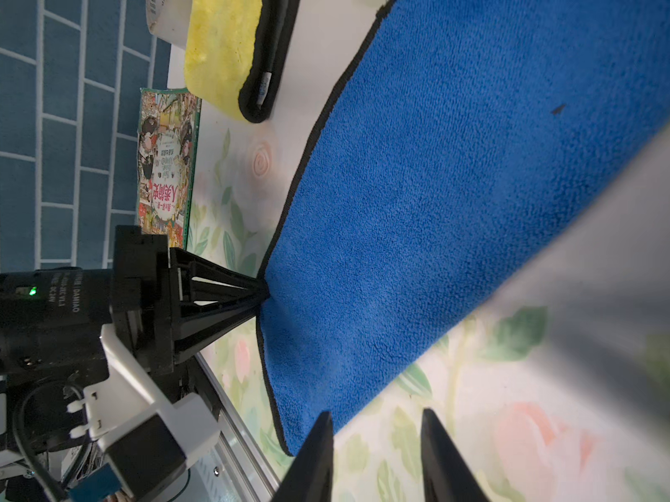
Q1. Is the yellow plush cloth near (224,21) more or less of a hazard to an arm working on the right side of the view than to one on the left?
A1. Less.

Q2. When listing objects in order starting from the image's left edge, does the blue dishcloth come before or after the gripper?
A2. After.

